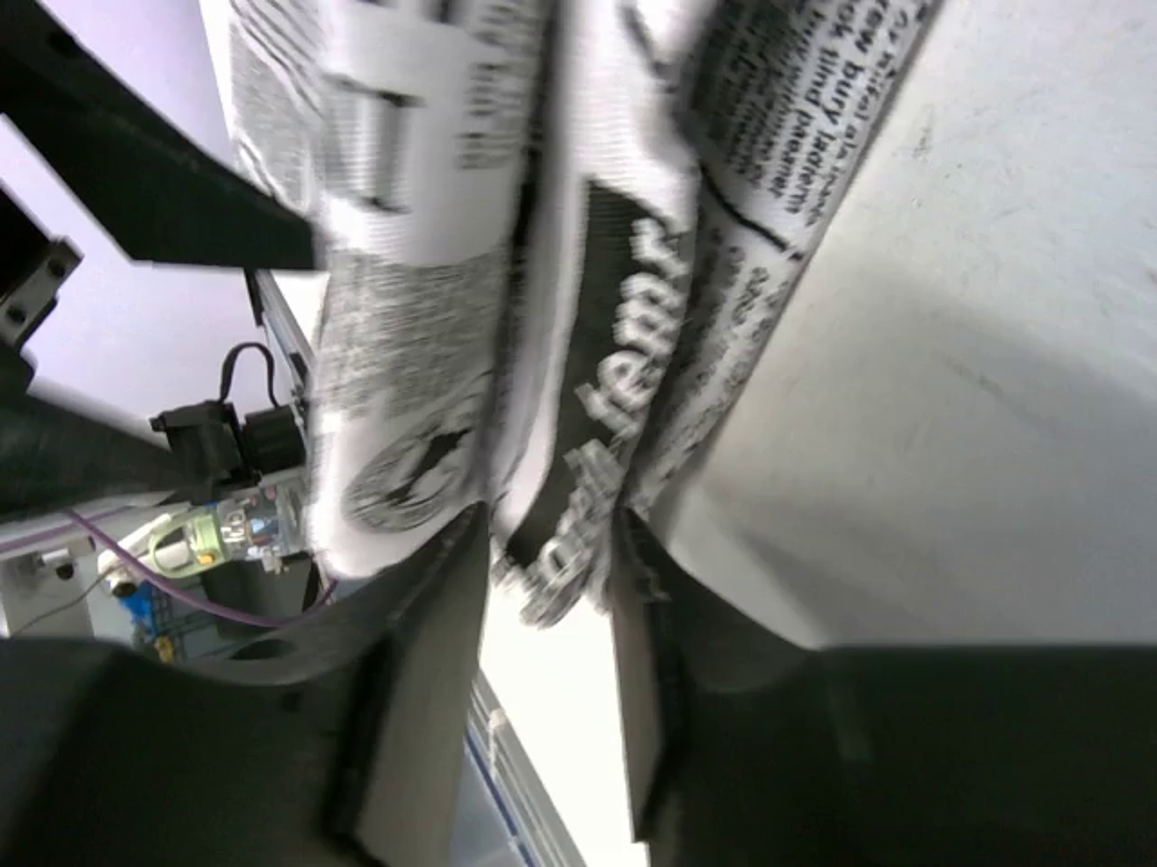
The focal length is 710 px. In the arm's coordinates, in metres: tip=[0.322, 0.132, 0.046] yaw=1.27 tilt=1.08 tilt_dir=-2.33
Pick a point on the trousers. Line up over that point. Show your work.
Trousers: pixel (545, 271)
Going straight down, the gripper lands at: (582, 512)
Gap right in the picture: about -0.007 m
Gap up in the picture: about 0.051 m
Picture right, in the arm's axes = (cos(yaw), sin(yaw)) = (cos(1.27), sin(1.27)) = (0.296, 0.955)
Picture up, in the arm's axes = (-sin(yaw), cos(yaw)) = (-0.955, 0.296)
Move = gap right * picture right + gap up * picture up = -0.007 * (0.296, 0.955) + 0.051 * (-0.955, 0.296) = (-0.051, 0.008) m
Goal = tip + move = (0.322, 0.132) + (-0.051, 0.008) = (0.271, 0.140) m
Distance to move = sqrt((-0.051)^2 + 0.008^2) = 0.052 m
Lined up before moving (within 0.02 m)? 0.052 >= 0.02, so no
